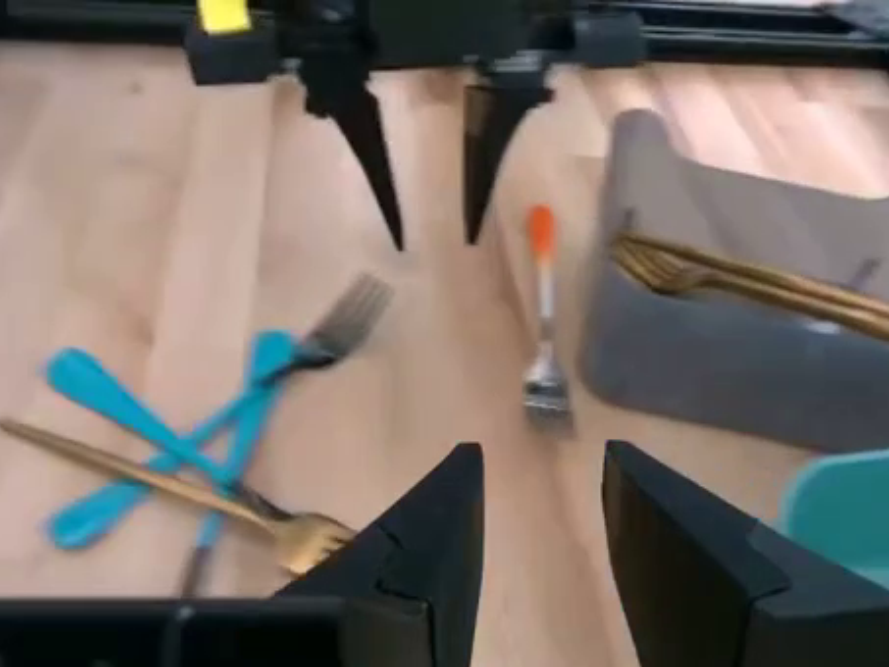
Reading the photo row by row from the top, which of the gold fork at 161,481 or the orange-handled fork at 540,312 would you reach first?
the orange-handled fork
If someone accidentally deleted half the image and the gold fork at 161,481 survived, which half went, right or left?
right
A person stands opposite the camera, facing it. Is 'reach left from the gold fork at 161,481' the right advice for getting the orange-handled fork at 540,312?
yes
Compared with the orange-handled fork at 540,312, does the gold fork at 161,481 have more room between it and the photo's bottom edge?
no
